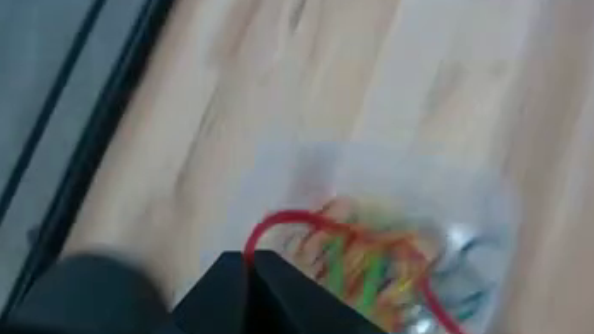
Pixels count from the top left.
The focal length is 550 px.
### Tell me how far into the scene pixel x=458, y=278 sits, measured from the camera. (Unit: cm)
32.8 centimetres

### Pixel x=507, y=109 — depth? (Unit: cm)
35.9 centimetres

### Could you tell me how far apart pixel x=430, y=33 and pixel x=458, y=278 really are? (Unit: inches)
6.8 inches

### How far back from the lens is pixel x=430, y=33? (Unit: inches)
15.9 inches

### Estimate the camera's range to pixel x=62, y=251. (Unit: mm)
464 millimetres

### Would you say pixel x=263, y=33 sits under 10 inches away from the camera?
no

